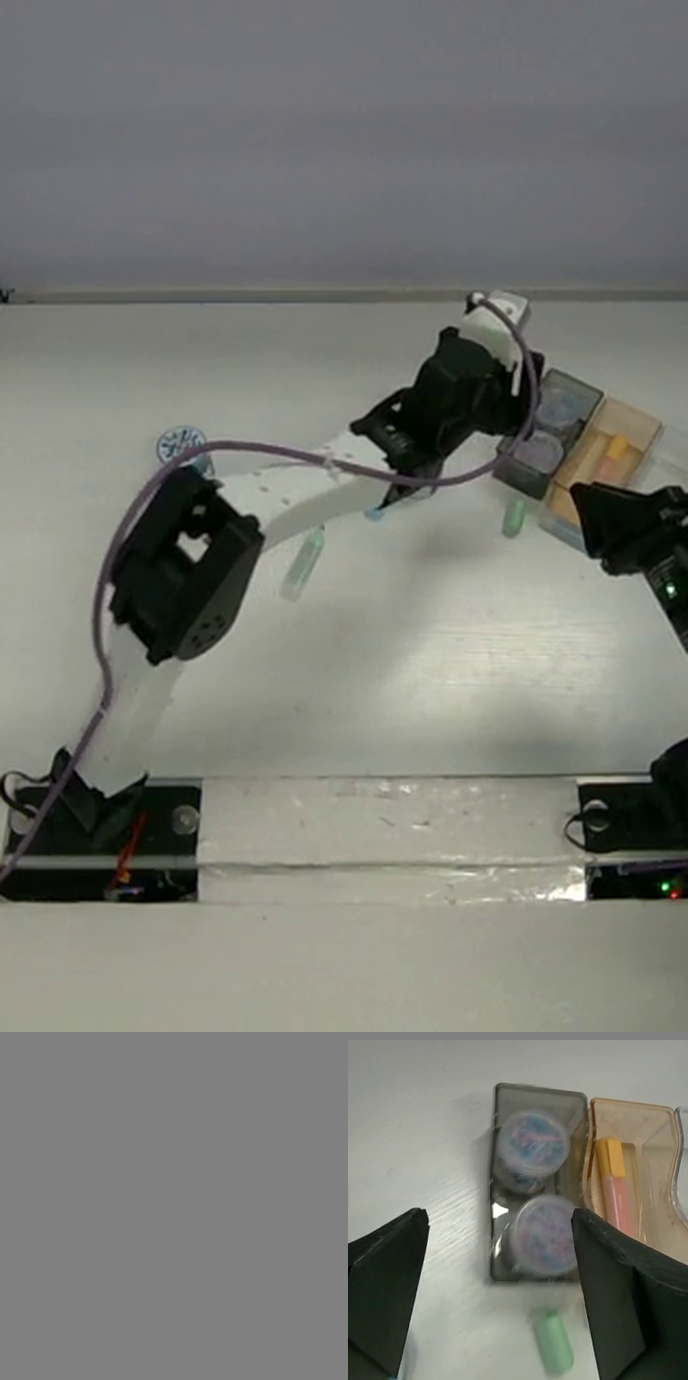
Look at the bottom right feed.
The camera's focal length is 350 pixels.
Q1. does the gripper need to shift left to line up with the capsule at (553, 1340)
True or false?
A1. false

